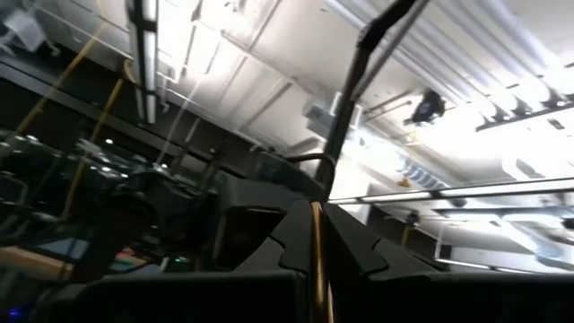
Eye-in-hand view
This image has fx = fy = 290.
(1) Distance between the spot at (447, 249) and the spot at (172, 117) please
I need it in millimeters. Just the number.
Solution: 5423
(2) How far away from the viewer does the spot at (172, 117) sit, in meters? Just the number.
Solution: 4.562
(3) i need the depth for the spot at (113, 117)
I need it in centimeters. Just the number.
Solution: 410.3
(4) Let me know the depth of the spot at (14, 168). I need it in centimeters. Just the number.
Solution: 340.1
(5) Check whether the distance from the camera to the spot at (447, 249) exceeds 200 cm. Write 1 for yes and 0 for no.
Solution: 1
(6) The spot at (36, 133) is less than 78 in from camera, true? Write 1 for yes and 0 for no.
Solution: 0
